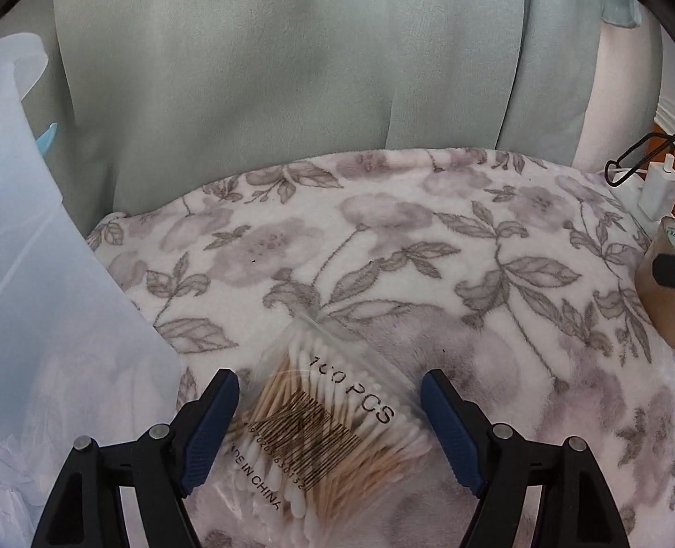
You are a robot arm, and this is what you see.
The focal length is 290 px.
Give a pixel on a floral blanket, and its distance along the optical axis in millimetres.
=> 376,238, 177mm
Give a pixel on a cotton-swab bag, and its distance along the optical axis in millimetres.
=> 325,440, 83mm
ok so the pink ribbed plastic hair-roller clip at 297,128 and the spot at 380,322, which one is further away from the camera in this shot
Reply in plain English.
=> I don't see a pink ribbed plastic hair-roller clip.
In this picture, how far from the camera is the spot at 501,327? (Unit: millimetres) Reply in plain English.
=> It's roughly 124mm from the lens.
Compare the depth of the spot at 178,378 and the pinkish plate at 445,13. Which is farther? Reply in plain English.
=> I'd need a view that shows the pinkish plate, and this one doesn't.
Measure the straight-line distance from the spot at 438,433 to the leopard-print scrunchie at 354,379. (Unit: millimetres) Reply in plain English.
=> I don't see any leopard-print scrunchie in this image.
